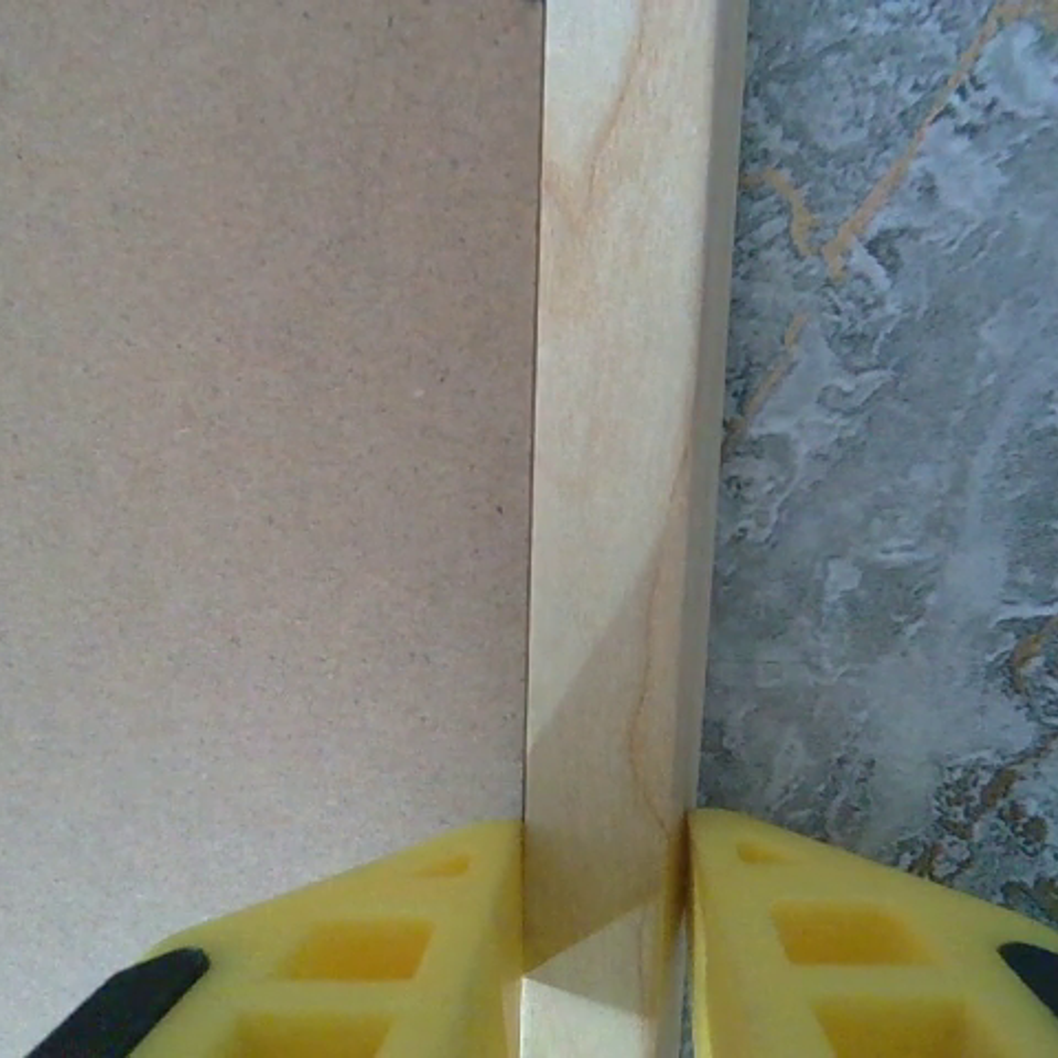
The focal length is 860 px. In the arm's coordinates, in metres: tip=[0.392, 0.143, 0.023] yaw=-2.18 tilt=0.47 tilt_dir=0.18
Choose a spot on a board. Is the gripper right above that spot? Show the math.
Board: pixel (197, 397)
Spot straight below the gripper: (603, 855)
Offset right in the picture ≈ -0.055 m
Offset up in the picture ≈ 0.051 m
Picture right, in the arm's axes = (cos(yaw), sin(yaw)) = (cos(-2.18), sin(-2.18)) = (-0.572, -0.820)
Picture up, in the arm's axes = (-sin(yaw), cos(yaw)) = (0.820, -0.572)
Move = offset right × picture right + offset up × picture up = -0.055 × (-0.572, -0.820) + 0.051 × (0.820, -0.572) = (0.073, 0.016) m
Target = tip + move = (0.392, 0.143) + (0.073, 0.016) = (0.465, 0.159) m
Length of the move = √(0.073² + 0.016²) = 0.075 m
Lined up (within 0.02 m)? 0.075 ≥ 0.02, so no
